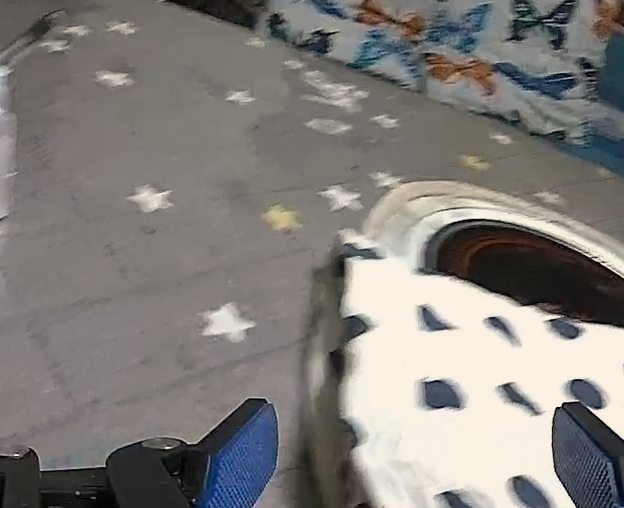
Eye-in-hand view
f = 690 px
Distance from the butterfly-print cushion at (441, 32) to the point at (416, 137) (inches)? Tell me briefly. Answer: Roughly 57.7 in.
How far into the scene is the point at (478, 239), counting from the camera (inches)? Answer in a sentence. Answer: That's 18.8 in.
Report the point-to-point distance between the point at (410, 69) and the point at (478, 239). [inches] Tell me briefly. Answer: Around 58.0 in, point to point.
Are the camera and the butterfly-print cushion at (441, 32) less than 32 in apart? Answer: no
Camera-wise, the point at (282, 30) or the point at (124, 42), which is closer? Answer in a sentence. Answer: The point at (124, 42) is in front.
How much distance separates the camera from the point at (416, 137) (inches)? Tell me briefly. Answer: Around 23.5 in.
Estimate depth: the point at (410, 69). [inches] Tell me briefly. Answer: Estimated at 73.0 in.
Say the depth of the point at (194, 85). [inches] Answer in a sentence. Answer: The depth is 20.7 in.
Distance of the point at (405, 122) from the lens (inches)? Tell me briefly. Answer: 24.2 in, roughly.
